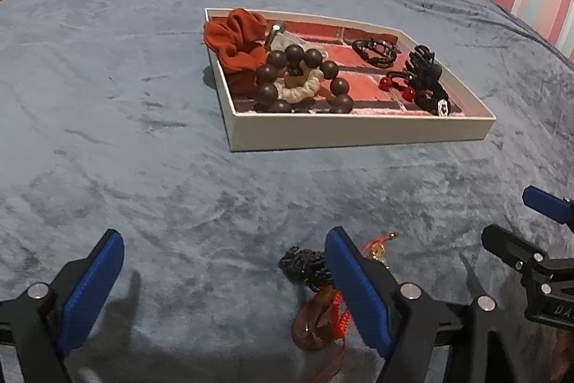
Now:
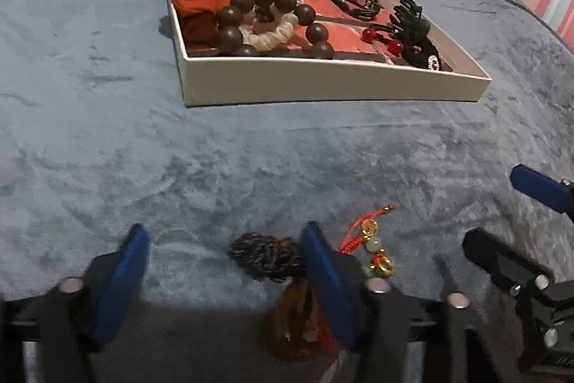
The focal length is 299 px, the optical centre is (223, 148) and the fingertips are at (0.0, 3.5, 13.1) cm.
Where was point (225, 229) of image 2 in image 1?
[264, 248]
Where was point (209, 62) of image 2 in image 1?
[253, 117]
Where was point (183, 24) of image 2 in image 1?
[228, 80]
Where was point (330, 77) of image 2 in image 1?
[349, 128]
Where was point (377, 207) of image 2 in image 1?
[384, 234]
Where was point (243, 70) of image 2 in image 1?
[279, 124]
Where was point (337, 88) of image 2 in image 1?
[355, 136]
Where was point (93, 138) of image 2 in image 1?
[157, 175]
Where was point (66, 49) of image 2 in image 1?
[122, 93]
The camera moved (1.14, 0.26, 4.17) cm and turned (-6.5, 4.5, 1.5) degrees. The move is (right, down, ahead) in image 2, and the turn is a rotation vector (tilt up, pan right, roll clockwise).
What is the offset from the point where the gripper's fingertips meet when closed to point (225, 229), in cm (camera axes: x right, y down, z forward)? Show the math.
Match in image 1: (264, 248)
Lens distortion: too large to triangulate
Estimated depth ≈ 13.2 cm
Right of the camera = (x − centre x) × depth / focal length = (225 − 223) × 13.2 / 299 = 0.1 cm
Down from the camera = (y − centre y) × depth / focal length = (229 − 148) × 13.2 / 299 = 3.6 cm
Offset = (right, down, depth) − fingertips = (0.1, 3.6, 13.2) − (0.0, 3.5, 13.1) = (0.1, 0.1, 0.1) cm
Would the fingertips close on that exact spot? yes
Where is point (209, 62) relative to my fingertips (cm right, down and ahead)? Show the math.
Match in image 1: (253, 117)
Lens distortion: too large to triangulate
Estimated depth ≈ 15.8 cm
Right of the camera ≈ -0.8 cm
Down from the camera ≈ -4.7 cm
Offset = (right, down, depth) − fingertips = (-0.8, -4.7, 15.8) − (0.0, 3.5, 13.1) = (-0.8, -8.2, 2.7) cm
Would the fingertips close on that exact spot? no
